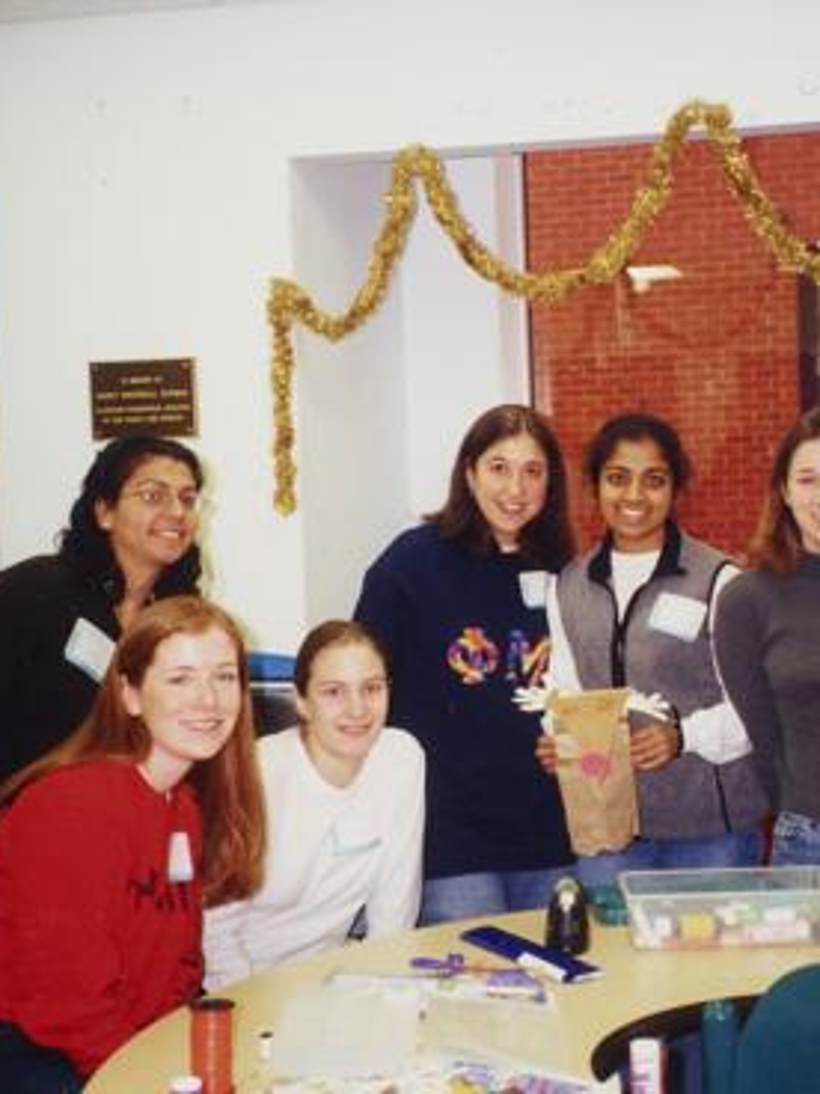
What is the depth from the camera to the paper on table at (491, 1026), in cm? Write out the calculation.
Edge pixels: (421, 1019), (560, 1038)
True size parallel to the image plane ≈ 22.5 cm
Apparent size = √((560 − 421)² + (1038 − 1019)²) = 140 px
Focal length ≈ 1320 px
Distance from the camera = focal length × true size ÷ apparent size = 1320 × 22.5 ÷ 140 = 212.1 cm
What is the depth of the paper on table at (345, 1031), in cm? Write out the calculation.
Edge pixels: (273, 1031), (418, 1031)
True size parallel to the image plane ≈ 22.7 cm
Apparent size = 418 − 273 = 145 px
Distance from the camera = focal length × true size ÷ apparent size = 1320 × 22.7 ÷ 145 = 206.6 cm
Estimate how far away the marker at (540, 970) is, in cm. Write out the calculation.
Edge pixels: (517, 959), (564, 979)
True size parallel to the image plane ≈ 9.3 cm
Apparent size = √((564 − 517)² + (979 − 959)²) = 51 px
Distance from the camera = focal length × true size ÷ apparent size = 1320 × 9.3 ÷ 51 = 240.7 cm
